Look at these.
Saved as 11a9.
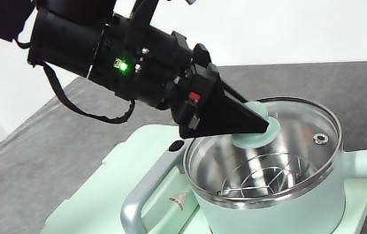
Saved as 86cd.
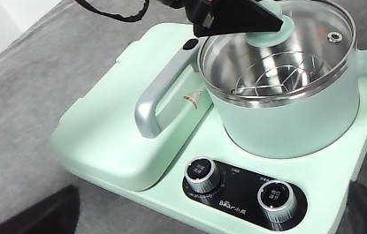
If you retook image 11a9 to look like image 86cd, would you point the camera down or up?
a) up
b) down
b
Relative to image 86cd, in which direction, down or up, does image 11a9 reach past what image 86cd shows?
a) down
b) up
b
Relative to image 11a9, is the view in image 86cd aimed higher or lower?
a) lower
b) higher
a
